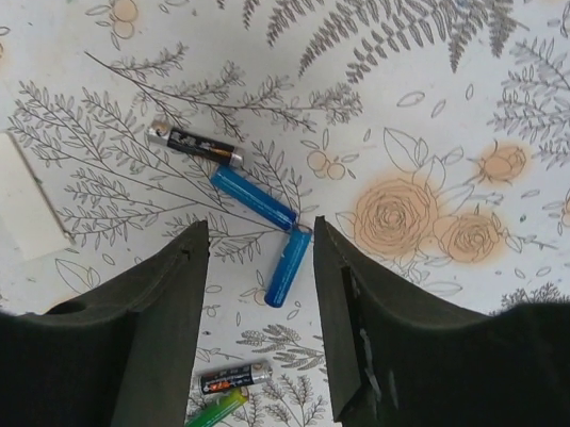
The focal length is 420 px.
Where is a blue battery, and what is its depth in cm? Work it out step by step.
Position in the image: (225, 179)
Opposite edges: (215, 172), (293, 224)
Size in pixels = √((293 − 215)² + (224 − 172)²) = 94 px
Actual size ≈ 4.3 cm
Depth = focal length × actual size ÷ size in pixels = 420 × 4.3 ÷ 94 = 19.2 cm
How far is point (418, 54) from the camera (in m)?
0.18
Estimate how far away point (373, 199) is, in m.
0.20
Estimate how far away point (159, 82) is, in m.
0.18
